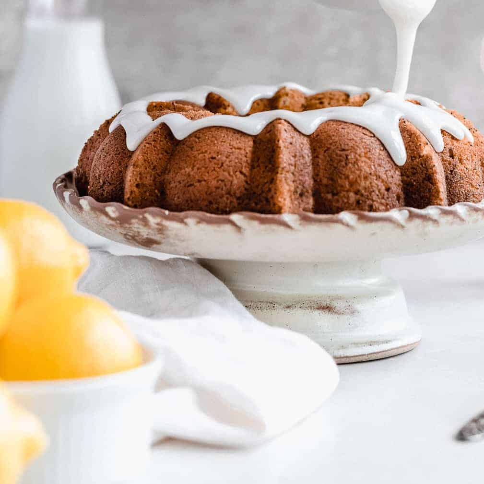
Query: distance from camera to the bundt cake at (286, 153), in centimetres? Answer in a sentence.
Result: Looking through the camera, the bundt cake at (286, 153) is about 83.5 centimeters away.
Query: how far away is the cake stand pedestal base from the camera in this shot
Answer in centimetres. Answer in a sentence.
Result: The cake stand pedestal base is at a depth of 85.0 centimeters.
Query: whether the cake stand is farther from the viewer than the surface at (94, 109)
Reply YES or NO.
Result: NO.
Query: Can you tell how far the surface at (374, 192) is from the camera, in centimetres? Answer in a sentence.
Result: Relative to the camera, the surface at (374, 192) sits at a depth of 83.2 centimeters.
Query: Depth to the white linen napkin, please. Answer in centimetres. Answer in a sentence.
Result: The distance between the lens and the white linen napkin is 73.5 centimeters.
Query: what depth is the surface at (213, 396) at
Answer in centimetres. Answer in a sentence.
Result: The photo places the surface at (213, 396) at a depth of 71.2 centimeters.
